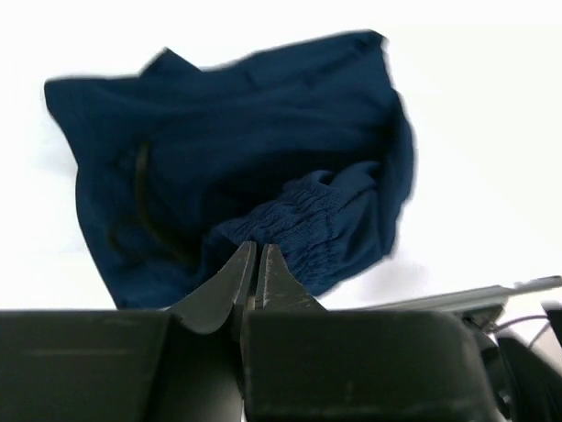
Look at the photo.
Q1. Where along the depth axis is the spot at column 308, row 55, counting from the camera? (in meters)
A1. 0.27 meters.

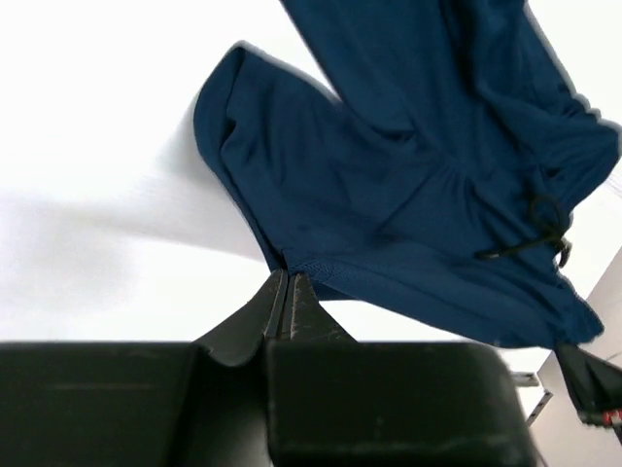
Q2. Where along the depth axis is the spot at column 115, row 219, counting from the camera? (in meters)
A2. 0.31 meters.

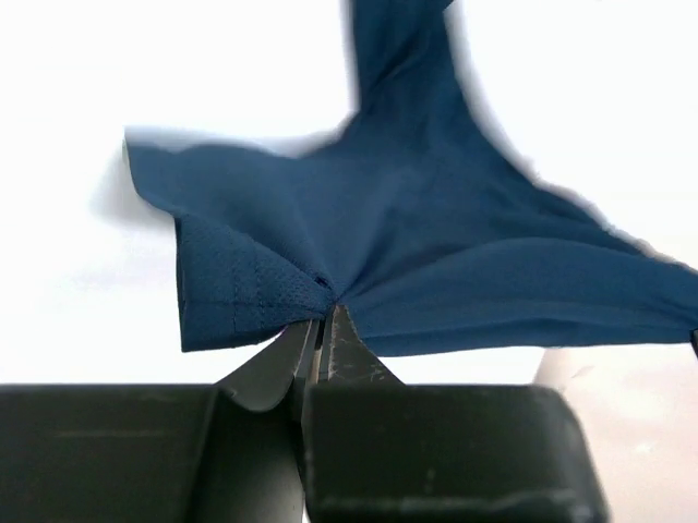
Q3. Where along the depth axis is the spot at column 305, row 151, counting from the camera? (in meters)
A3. 0.40 meters.

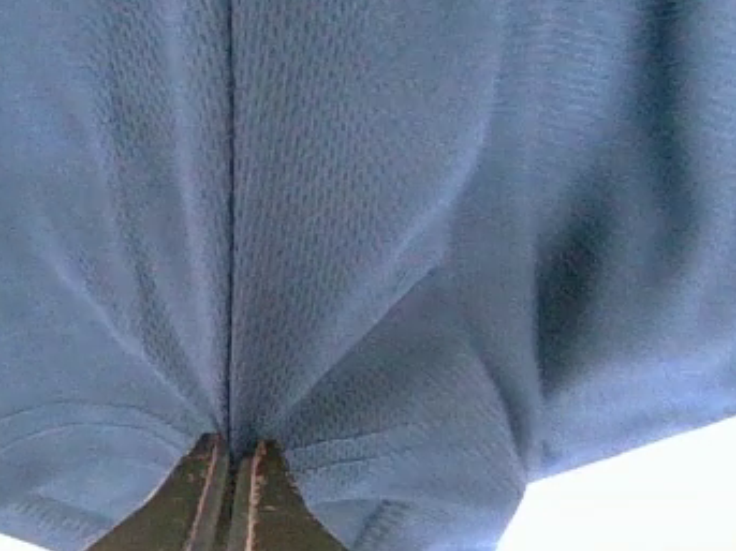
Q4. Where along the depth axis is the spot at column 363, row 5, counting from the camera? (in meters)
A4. 0.13 meters.

